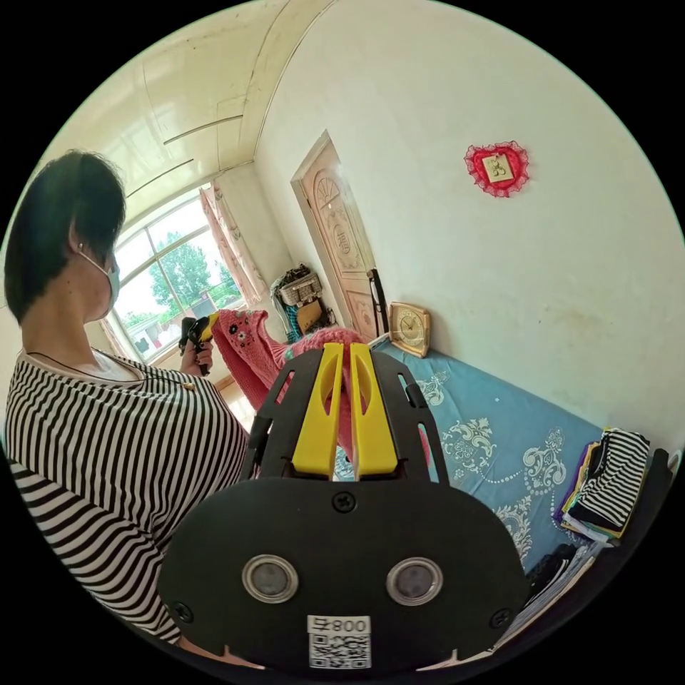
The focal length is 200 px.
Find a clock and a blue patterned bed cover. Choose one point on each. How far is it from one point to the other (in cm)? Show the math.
Clock: pixel (410, 325), depth ≈ 134.1 cm
Blue patterned bed cover: pixel (517, 427), depth ≈ 65.0 cm
Difference in the image plane ≈ 60.0 cm
Depth difference = 134.1 - 65.0 = 69.1 cm
Total distance = √(difference in the image plane² + depth difference²) = √(60.0² + 69.1²) = 91.5 cm
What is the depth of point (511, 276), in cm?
65.9
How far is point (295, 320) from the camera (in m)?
2.733
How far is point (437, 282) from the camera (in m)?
1.045
